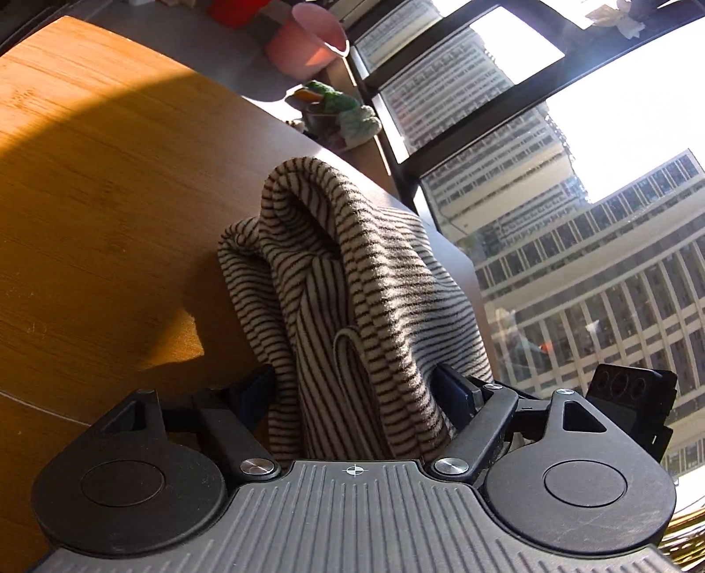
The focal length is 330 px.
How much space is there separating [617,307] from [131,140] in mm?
1077

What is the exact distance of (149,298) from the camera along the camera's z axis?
12.7cm

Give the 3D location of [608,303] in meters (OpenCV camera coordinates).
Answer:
(0.749, 0.038, 0.747)

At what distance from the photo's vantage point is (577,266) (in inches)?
32.69

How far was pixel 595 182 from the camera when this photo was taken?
0.80 metres

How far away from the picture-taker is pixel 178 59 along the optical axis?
93.4cm

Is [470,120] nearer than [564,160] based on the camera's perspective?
No

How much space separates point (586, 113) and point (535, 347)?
83.7 cm

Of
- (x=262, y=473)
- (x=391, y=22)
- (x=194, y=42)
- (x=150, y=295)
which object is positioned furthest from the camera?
(x=391, y=22)

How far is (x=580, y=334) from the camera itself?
800 mm

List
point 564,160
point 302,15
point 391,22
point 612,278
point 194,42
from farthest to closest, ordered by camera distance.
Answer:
point 391,22
point 302,15
point 194,42
point 564,160
point 612,278

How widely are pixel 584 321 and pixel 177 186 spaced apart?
1.02 meters

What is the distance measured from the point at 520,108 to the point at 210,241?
1.23m

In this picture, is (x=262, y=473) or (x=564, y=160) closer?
(x=262, y=473)

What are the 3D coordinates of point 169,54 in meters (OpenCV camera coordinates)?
(-0.725, -0.937, 0.903)

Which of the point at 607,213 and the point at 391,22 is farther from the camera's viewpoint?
the point at 391,22

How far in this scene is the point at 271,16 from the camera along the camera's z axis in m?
1.51

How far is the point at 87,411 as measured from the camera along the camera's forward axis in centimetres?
8.7

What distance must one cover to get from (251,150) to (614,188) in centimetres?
106.3

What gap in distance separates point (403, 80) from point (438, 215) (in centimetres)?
82.0

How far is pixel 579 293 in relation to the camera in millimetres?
818

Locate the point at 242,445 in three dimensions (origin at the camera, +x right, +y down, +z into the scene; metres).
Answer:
(-0.026, 0.036, 0.068)

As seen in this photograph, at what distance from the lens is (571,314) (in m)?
0.83
